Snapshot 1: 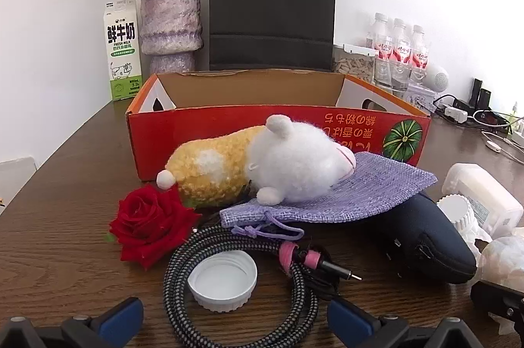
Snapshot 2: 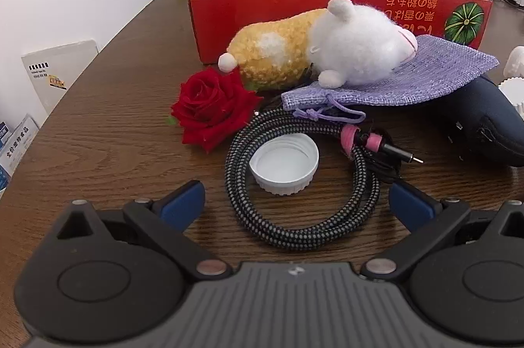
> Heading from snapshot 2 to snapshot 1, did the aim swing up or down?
Up
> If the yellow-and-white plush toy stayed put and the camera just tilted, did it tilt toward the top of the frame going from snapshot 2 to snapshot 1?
Yes
